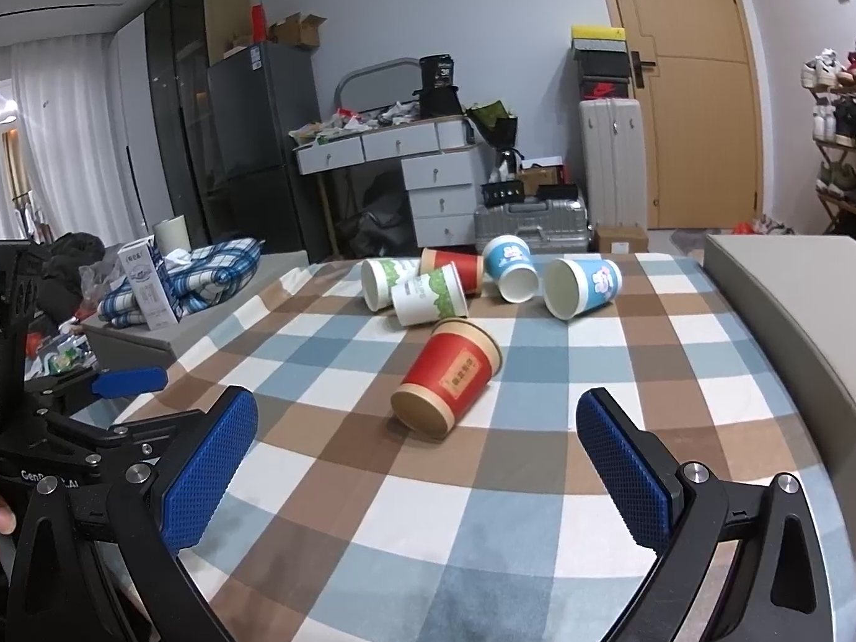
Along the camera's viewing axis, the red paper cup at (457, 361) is 29 cm out.
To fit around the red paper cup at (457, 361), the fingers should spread 6 cm.
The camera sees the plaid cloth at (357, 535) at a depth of 21 cm.
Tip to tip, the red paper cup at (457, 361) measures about 10 cm.
